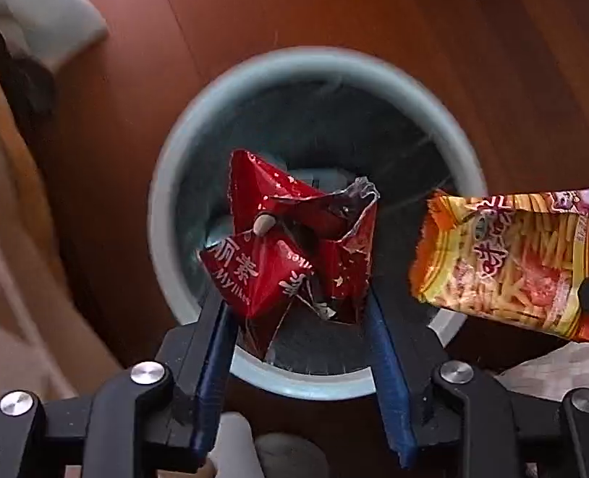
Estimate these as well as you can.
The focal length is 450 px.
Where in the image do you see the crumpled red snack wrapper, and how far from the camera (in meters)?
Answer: 291,254, 0.10 metres
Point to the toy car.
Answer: not in this picture
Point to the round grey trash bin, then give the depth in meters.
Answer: 176,153, 0.28 metres
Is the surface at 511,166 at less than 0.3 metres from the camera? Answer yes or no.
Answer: no
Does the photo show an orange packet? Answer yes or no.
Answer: yes
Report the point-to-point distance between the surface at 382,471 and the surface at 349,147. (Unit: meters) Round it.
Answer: 0.48
